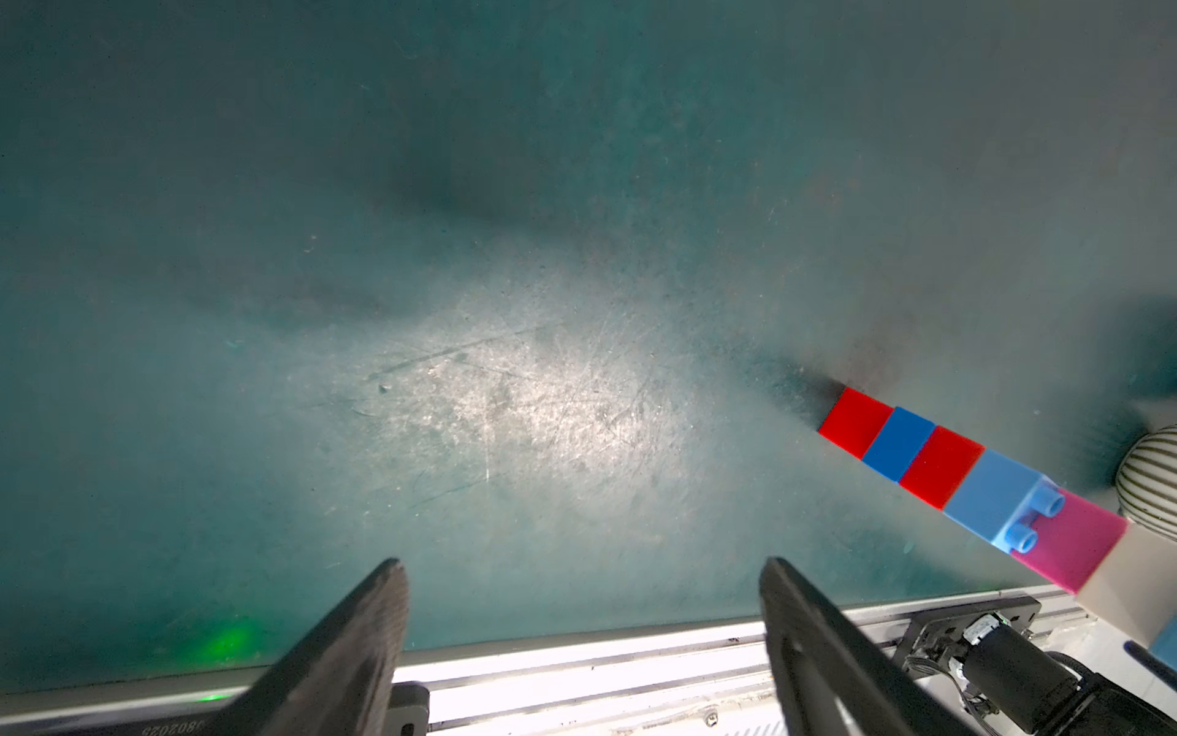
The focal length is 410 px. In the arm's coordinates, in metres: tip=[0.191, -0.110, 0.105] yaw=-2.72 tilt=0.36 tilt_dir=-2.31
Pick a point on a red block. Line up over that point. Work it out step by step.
Red block: pixel (950, 453)
Going straight down, the gripper lands at: (513, 412)
Offset right in the image ~ 0.177 m
Offset up in the image ~ -0.015 m
Image right, in the arm's axes = (cos(yaw), sin(yaw)) = (cos(-2.72), sin(-2.72)) = (-0.912, -0.409)
Image up, in the arm's axes = (-sin(yaw), cos(yaw)) = (0.409, -0.912)
Move = offset right * image right + offset up * image up = 0.177 * (-0.912, -0.409) + (-0.015) * (0.409, -0.912) = (-0.168, -0.059) m
Goal = tip + move = (0.191, -0.110) + (-0.168, -0.059) = (0.023, -0.169) m
Length of the move = sqrt((-0.168)**2 + (-0.059)**2) = 0.178 m
Lined up to begin with (within 0.02 m)? 0.178 >= 0.02, so no
